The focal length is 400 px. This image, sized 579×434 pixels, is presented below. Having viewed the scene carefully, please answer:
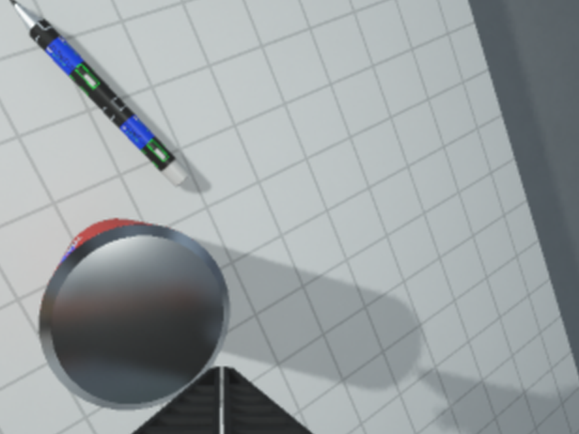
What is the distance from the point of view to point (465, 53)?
37.3 centimetres

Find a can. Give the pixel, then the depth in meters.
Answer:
(132, 314), 0.127 meters

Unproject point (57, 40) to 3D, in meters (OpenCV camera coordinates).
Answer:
(-0.131, -0.099, 0.207)

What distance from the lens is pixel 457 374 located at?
0.377 metres

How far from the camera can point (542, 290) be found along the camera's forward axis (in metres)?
0.428

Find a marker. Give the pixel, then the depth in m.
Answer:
[102,94], 0.219 m

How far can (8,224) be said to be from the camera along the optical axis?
20.6cm

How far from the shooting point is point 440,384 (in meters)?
0.367

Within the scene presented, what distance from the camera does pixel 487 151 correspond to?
1.275 ft

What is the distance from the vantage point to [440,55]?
360 millimetres

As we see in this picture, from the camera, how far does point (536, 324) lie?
425 mm

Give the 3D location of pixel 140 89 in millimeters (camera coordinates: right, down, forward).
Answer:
(-97, -81, 241)
